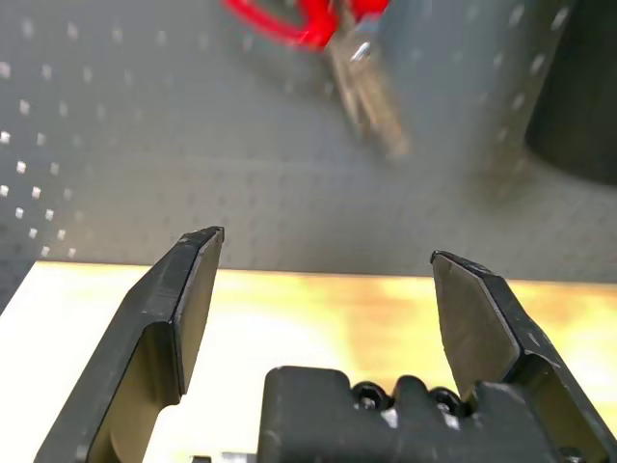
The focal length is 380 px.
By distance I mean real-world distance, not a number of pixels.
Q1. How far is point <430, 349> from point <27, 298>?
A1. About 0.353 m.

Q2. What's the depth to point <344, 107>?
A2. About 0.238 m.

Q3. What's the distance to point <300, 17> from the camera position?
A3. About 0.201 m.

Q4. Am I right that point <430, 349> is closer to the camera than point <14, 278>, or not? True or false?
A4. True.

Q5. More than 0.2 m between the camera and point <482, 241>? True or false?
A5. True.

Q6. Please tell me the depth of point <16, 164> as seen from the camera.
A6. About 0.273 m.

